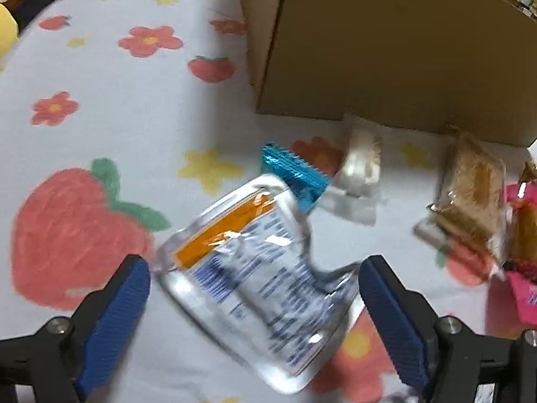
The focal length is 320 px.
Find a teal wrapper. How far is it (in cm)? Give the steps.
Pixel: (307, 182)
Edges: (262, 155), (319, 196)
Span in pixels = √((319 - 262)² + (196 - 155)²) = 70 px
Physical span ≈ 3.4 cm
Depth = focal length · physical span / span in pixels = 320 · 3.4 / 70 = 15.5 cm
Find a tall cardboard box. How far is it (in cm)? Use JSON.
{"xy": [364, 22], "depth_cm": 14.9}
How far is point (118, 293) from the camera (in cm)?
8.9
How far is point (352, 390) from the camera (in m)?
0.11
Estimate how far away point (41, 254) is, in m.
0.12
